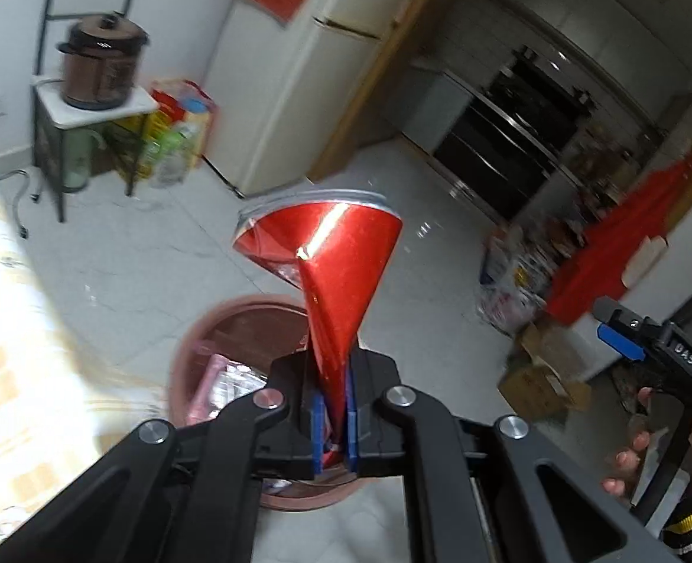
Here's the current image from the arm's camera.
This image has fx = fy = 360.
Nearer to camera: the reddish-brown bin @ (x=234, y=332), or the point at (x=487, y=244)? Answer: The reddish-brown bin @ (x=234, y=332)
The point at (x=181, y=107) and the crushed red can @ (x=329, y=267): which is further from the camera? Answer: The point at (x=181, y=107)
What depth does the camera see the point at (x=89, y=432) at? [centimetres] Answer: Approx. 19.6 centimetres
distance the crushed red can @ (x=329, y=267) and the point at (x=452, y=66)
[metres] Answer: Approx. 3.496 metres
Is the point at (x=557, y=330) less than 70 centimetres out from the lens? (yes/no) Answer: No
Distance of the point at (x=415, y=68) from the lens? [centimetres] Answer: Approx. 200.6 centimetres
